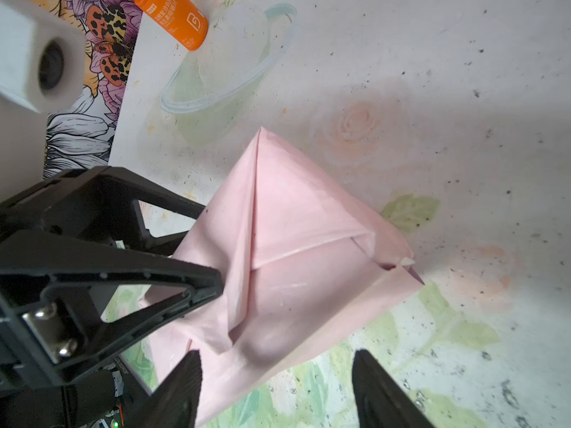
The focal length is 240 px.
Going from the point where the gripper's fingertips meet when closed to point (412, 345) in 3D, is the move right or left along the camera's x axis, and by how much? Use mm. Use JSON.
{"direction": "right", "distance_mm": 101}

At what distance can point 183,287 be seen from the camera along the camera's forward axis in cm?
11.4

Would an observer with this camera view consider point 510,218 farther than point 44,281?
Yes

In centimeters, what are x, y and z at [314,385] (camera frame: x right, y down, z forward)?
(2.6, 14.7, 21.3)

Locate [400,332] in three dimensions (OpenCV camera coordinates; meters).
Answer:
(0.089, 0.087, 0.186)

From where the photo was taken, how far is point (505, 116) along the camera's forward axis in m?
0.176

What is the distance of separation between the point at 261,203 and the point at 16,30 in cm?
10.1

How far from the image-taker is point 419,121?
204 mm

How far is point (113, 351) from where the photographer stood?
10.5 cm

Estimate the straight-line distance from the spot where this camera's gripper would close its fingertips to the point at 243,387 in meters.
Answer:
0.026

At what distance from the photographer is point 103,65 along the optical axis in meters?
0.538

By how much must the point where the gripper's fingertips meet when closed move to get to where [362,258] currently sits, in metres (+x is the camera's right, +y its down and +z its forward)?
(0.034, -0.039, 0.002)

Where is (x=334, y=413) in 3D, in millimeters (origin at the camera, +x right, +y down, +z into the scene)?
(42, 161, 200)

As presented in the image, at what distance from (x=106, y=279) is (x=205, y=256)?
0.142 ft

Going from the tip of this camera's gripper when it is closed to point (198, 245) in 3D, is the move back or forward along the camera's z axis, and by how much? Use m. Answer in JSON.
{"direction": "forward", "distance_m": 0.037}

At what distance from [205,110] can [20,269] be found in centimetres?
32.7

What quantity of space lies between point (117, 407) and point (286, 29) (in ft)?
1.778

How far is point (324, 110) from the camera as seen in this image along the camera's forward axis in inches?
9.95

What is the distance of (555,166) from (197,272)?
0.729 ft

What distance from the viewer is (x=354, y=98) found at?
0.237 meters

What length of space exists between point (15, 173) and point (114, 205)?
47mm

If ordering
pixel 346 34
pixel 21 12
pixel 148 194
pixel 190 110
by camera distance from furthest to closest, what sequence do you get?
pixel 190 110 → pixel 346 34 → pixel 148 194 → pixel 21 12

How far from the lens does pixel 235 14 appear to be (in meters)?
0.354

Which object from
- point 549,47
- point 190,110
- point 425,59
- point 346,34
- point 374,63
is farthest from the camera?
point 190,110

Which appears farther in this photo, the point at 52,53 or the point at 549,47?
the point at 549,47

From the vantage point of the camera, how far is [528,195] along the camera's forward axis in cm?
16.3
